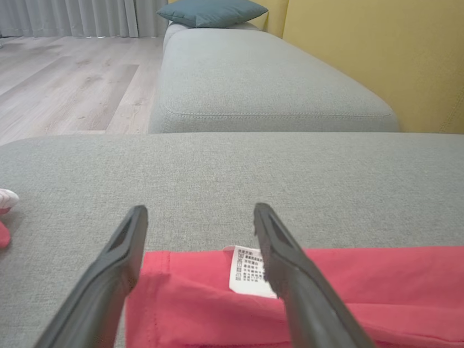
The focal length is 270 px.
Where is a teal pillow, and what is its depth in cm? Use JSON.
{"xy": [210, 9], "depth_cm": 143.3}
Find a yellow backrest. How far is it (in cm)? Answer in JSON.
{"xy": [426, 45], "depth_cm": 56.3}
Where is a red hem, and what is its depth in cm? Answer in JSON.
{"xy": [397, 287], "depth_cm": 17.4}
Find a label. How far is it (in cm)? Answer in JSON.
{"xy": [246, 271], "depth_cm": 15.7}
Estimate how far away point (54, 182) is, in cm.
28.6
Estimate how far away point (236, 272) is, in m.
0.157
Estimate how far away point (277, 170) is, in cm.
29.8
